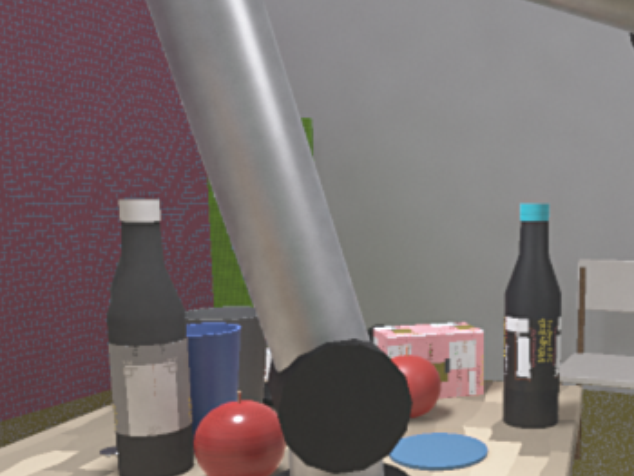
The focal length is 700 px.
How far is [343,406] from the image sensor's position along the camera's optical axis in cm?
43.6

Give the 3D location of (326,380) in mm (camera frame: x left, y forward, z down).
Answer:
(-5, 434, 88)

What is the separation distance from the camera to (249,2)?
0.441 metres

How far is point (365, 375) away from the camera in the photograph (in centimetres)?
43.7

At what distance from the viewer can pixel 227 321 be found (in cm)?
72.9

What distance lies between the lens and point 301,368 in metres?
0.432

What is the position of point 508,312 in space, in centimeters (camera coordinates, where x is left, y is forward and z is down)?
(-19.2, 69.4, 7.5)

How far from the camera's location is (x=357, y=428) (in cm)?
43.8

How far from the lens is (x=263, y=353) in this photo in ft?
2.498

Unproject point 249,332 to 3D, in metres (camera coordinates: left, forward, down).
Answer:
(0.067, 0.740, 0.098)

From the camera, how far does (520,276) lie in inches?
27.02

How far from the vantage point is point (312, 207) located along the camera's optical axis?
45.0 centimetres
